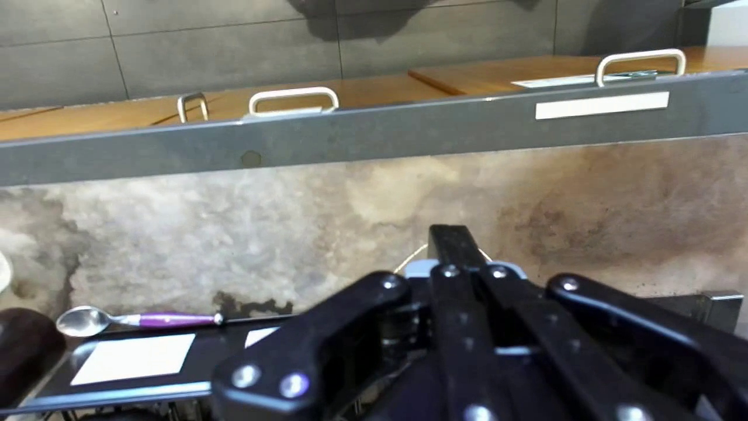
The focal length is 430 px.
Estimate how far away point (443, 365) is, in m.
0.086
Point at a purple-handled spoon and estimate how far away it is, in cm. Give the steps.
Pixel: (84, 320)
Edge pixels: (56, 321), (222, 321)
Span in the image = 222 - 56 = 166 px
Real span: about 17.2 cm
Depth = focal length * real span / span in the image = 430 * 17.2 / 166 = 44.6 cm
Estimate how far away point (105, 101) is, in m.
1.212
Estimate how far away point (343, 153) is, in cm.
41.4
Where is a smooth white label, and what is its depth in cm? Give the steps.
Pixel: (144, 357)
Edge pixels: (83, 363), (187, 352)
Span in the image = sqrt((187 - 83)^2 + (363 - 352)^2) = 105 px
Real span: about 9.9 cm
Depth = focal length * real span / span in the image = 430 * 9.9 / 105 = 40.5 cm
